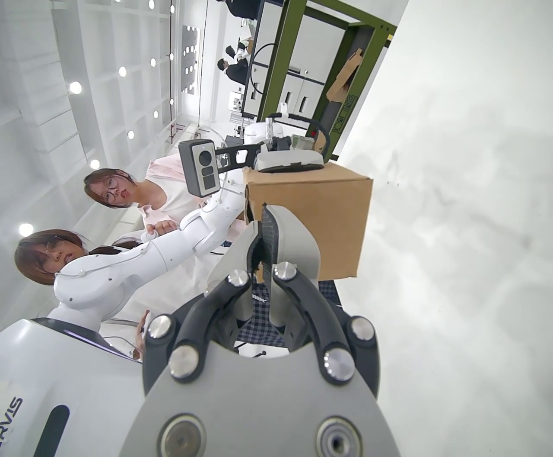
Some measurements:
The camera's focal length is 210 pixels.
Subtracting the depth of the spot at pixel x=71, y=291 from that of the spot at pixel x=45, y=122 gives 266.0 centimetres.
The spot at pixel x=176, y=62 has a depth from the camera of 550.2 centimetres.
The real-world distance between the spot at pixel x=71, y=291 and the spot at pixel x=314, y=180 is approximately 49.4 centimetres.
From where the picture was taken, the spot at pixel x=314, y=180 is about 14.8 centimetres away.
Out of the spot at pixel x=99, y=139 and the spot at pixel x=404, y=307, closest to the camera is the spot at pixel x=404, y=307.
